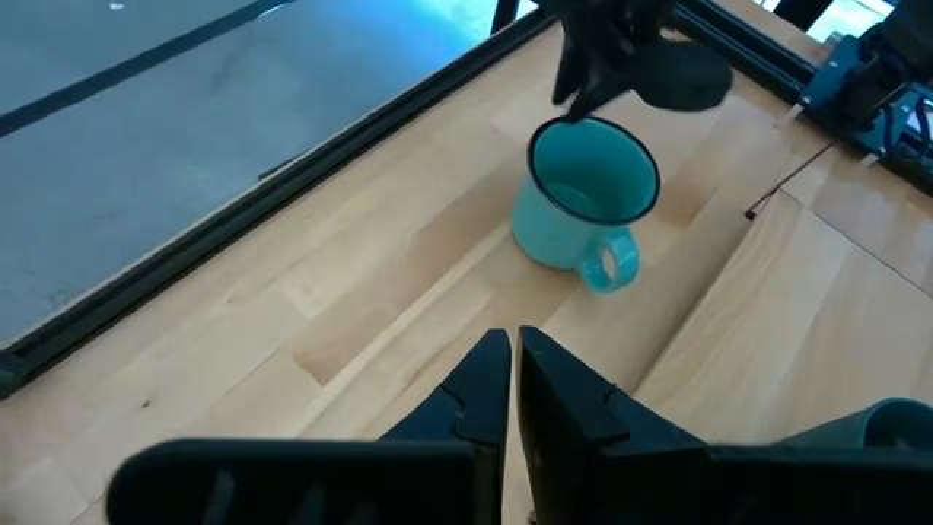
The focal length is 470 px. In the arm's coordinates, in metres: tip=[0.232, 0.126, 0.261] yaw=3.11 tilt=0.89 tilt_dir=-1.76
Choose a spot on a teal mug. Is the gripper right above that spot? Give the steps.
Teal mug: at (591, 188)
Where the gripper would land: (419, 479)
Error right in the picture ≈ 0.142 m
Error up in the picture ≈ 0.244 m
Picture right, in the arm's axes = (cos(yaw), sin(yaw)) = (cos(3.11), sin(3.11)) = (-1.000, 0.032)
Picture up, in the arm's axes = (-sin(yaw), cos(yaw)) = (-0.032, -1.000)
Move = error right × picture right + error up × picture up = 0.142 × (-1.000, 0.032) + 0.244 × (-0.032, -1.000) = (-0.150, -0.239) m
New position = tip + move = (0.232, 0.126) + (-0.150, -0.239) = (0.082, -0.113) m
Distance to move = √((-0.150)² + (-0.239)²) = 0.282 m
Lined up (within 0.02 m)? 0.282 ≥ 0.02, so no
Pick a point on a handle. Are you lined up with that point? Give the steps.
Handle: at (607, 270)
Where the gripper would land: (419, 479)
Error right in the picture ≈ 0.141 m
Error up in the picture ≈ 0.153 m
Picture right, in the arm's axes = (cos(yaw), sin(yaw)) = (cos(3.11), sin(3.11)) = (-1.000, 0.032)
Picture up, in the arm's axes = (-sin(yaw), cos(yaw)) = (-0.032, -1.000)
Move = error right × picture right + error up × picture up = 0.141 × (-1.000, 0.032) + 0.153 × (-0.032, -1.000) = (-0.146, -0.148) m
New position = tip + move = (0.232, 0.126) + (-0.146, -0.148) = (0.086, -0.022) m
Distance to move = √((-0.146)² + (-0.148)²) = 0.208 m
Lined up (within 0.02 m)? 0.208 ≥ 0.02, so no
